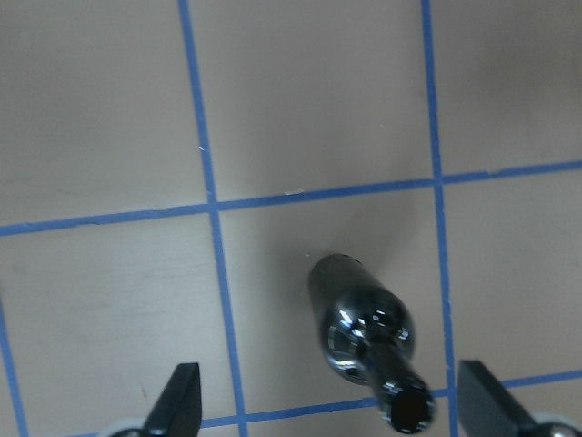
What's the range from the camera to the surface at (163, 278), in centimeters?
Approx. 45.0 cm.

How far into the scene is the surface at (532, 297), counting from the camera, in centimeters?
Approx. 47.4 cm.

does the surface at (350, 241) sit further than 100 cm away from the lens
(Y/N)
N.

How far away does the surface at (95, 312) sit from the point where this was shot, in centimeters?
Approx. 45.1 cm.

